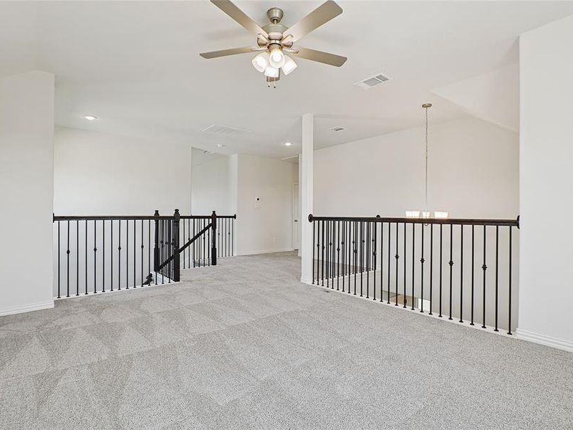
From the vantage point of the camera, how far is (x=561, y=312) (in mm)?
2435

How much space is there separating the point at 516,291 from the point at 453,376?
3524mm

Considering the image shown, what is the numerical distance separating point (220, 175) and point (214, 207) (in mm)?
995

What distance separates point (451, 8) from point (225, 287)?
395 cm

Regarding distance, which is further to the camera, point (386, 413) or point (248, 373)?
point (248, 373)

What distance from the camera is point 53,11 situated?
2.37 meters

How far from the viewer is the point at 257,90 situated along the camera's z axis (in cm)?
399

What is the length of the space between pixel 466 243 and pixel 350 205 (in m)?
2.53

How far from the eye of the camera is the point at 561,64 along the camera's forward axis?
8.12ft

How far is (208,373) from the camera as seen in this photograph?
2026 millimetres

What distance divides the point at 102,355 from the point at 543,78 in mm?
4167

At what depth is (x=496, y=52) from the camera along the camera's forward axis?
297 cm

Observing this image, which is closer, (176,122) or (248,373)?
(248,373)

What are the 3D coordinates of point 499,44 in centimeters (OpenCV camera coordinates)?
(198, -158, 283)

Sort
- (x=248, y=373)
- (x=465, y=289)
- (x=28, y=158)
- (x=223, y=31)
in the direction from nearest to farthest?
(x=248, y=373)
(x=223, y=31)
(x=28, y=158)
(x=465, y=289)

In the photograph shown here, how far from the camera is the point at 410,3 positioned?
90.9 inches

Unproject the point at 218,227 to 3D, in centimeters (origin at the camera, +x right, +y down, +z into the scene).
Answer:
(-181, 33, 808)

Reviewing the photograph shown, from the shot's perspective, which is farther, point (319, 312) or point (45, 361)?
point (319, 312)

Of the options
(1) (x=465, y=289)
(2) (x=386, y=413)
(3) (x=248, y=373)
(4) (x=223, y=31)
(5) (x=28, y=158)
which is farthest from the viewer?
(1) (x=465, y=289)

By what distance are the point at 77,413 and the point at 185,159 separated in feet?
20.5

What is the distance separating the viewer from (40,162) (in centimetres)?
336

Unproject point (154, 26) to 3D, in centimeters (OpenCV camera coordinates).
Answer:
(-113, -160, 258)

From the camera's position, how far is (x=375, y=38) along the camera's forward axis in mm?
2762
